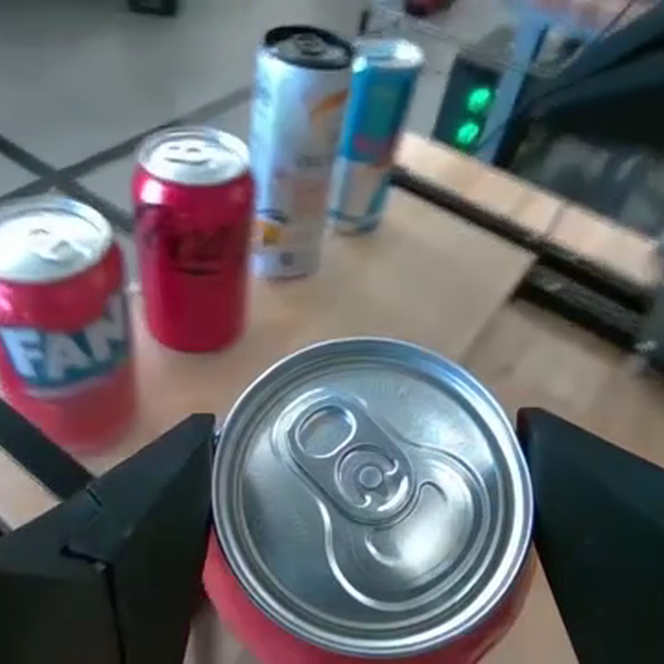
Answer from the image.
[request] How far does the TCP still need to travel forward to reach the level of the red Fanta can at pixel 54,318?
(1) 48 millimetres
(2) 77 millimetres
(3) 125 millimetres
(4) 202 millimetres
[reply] 3
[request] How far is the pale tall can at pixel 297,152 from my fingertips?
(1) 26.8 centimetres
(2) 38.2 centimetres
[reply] 1
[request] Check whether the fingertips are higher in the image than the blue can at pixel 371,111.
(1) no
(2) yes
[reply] 1
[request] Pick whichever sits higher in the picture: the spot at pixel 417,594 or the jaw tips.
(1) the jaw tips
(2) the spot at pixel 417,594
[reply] 1
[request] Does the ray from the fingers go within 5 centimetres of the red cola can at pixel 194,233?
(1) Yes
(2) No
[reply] 2
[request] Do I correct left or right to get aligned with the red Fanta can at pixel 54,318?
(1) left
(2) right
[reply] 1
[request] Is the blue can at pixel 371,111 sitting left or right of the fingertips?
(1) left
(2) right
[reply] 2
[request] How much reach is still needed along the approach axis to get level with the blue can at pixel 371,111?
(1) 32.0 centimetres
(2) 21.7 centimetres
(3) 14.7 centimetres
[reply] 1
